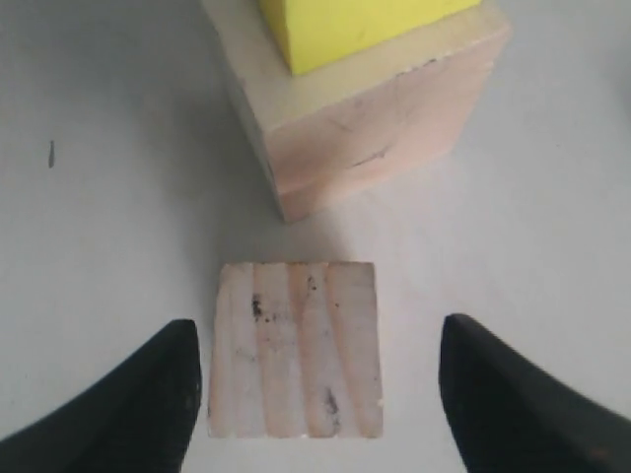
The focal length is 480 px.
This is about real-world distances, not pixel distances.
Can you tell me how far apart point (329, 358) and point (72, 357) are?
0.115 meters

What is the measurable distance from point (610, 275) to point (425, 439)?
3.90 inches

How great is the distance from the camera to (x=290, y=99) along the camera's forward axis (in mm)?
136

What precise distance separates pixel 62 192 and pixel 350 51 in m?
0.153

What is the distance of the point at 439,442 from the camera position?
179 millimetres

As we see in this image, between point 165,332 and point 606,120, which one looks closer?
point 165,332

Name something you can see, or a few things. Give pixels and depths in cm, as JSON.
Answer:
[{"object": "grooved wood cube", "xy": [297, 349], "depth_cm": 14.3}]

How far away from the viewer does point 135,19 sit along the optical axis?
0.828 feet

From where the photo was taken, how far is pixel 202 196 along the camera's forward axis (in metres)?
0.216

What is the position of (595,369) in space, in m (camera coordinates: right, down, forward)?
(0.106, 0.057, 0.185)

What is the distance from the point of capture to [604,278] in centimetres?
19.7

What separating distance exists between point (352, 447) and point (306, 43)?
0.141 meters

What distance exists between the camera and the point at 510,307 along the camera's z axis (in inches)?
7.64

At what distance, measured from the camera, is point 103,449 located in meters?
0.069

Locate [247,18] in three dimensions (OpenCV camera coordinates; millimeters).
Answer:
(-20, -60, 147)

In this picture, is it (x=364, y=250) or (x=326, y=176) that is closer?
(x=326, y=176)

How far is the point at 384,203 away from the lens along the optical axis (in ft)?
0.694

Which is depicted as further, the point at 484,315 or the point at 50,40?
the point at 50,40
